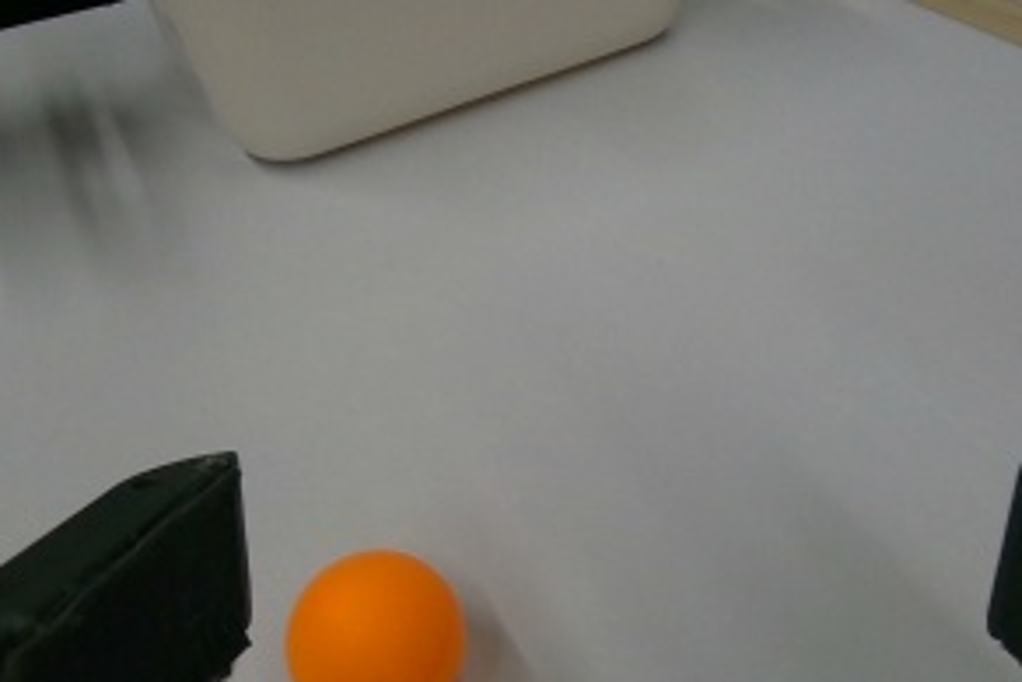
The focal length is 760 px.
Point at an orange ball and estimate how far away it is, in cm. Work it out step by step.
Pixel: (376, 634)
Opposite edges: (288, 641), (463, 641)
Span in the image = 463 - 288 = 175 px
Physical span ≈ 3.8 cm
Depth = focal length × physical span / span in the image = 760 × 3.8 / 175 = 16.5 cm
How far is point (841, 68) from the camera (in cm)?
36.1
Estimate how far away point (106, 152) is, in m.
0.372
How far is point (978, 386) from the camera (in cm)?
22.9
